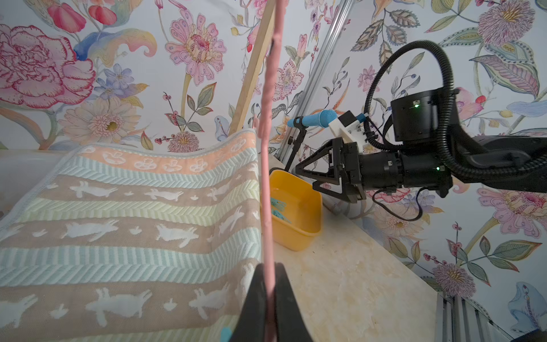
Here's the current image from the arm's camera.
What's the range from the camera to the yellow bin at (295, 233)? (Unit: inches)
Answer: 15.9in or so.
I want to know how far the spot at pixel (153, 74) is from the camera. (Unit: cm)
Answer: Depth: 45.1cm.
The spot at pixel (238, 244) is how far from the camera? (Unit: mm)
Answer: Close to 186mm.
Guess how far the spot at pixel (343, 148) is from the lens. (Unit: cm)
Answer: Approximately 29.3cm.
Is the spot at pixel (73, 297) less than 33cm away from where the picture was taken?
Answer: yep
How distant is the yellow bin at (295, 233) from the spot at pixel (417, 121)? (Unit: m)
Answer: I'd say 0.280m.
